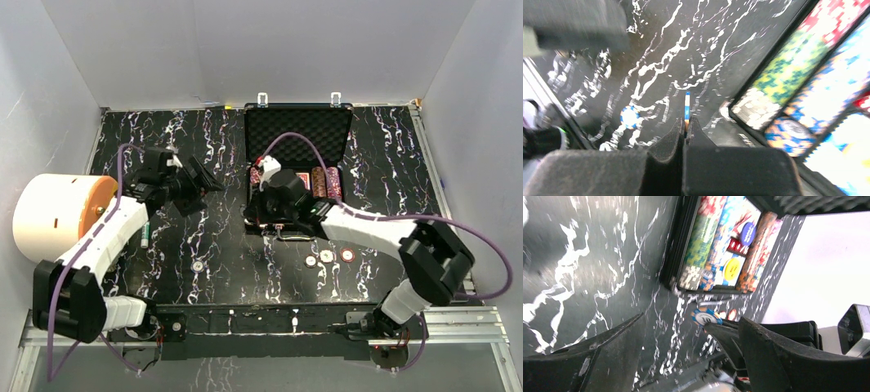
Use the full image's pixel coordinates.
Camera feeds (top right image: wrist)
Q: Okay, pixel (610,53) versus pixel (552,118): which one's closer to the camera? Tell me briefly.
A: That would be pixel (610,53).
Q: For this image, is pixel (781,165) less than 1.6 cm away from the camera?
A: no
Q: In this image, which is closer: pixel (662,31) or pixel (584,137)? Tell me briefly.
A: Looks like pixel (662,31).
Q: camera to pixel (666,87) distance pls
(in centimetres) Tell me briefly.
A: 28.9 cm.
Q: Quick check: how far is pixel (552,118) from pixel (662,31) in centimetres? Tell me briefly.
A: Looks like 34.1 cm.
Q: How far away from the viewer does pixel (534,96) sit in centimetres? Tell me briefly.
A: I'd estimate 45.6 cm.
